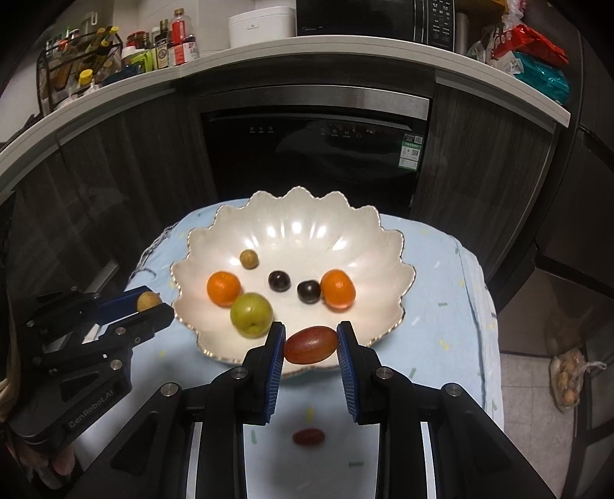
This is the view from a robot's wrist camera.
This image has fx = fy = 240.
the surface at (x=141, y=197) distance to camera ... 472 millimeters
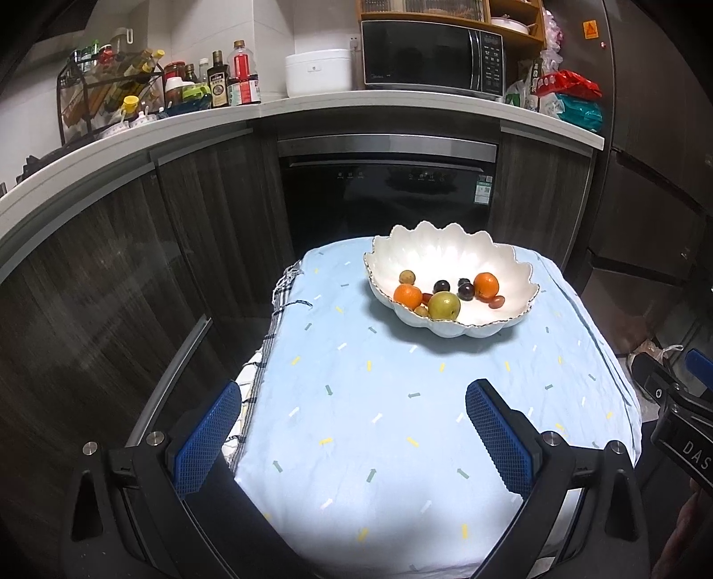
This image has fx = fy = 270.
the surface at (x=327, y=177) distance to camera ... 690 millimeters
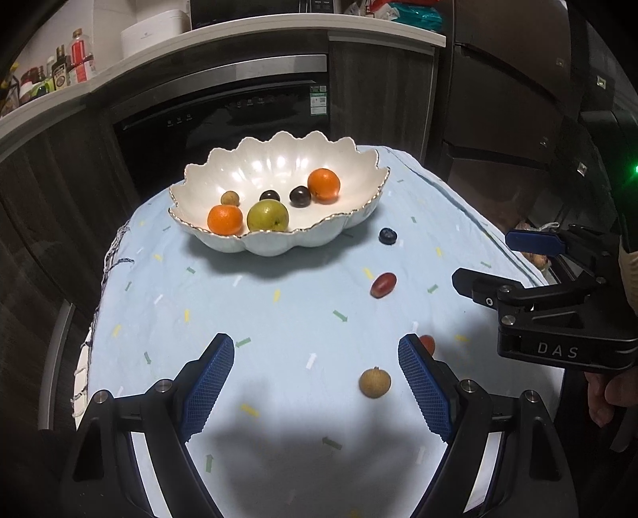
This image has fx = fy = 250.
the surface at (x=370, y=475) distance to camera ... 125 millimeters
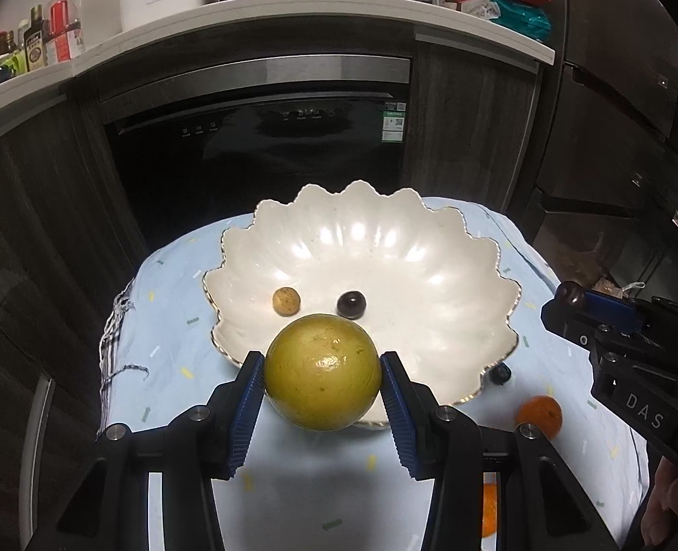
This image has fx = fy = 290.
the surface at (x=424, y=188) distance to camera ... 622 millimeters
